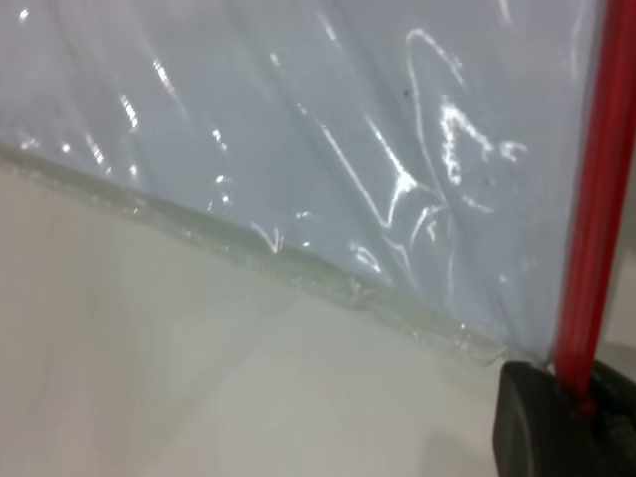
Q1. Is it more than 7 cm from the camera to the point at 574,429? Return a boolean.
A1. True

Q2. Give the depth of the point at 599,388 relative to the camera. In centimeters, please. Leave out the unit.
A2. 11.7

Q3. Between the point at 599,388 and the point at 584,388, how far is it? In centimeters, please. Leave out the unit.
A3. 0.3

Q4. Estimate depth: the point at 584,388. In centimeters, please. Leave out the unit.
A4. 12.0

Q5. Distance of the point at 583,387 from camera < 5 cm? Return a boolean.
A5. False

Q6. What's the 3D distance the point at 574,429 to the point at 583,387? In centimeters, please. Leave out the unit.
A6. 2.1

